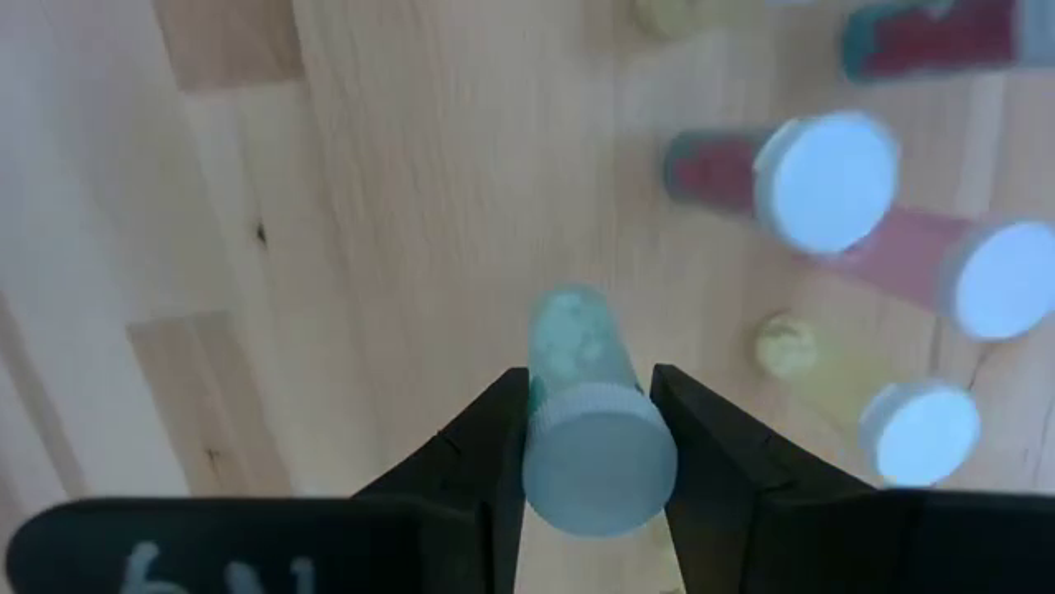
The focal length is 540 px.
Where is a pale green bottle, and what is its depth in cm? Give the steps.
Position in the image: (590, 426)
Edge pixels: (529, 408), (659, 414)
Size in the image = √((659 - 529)² + (414 - 408)²) = 130 px
True size ≈ 2.2 cm
Depth = focal length × true size / size in the image = 540 × 2.2 / 130 = 9.1 cm
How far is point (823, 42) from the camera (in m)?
0.159
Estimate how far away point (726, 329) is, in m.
0.183
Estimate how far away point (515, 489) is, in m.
0.082
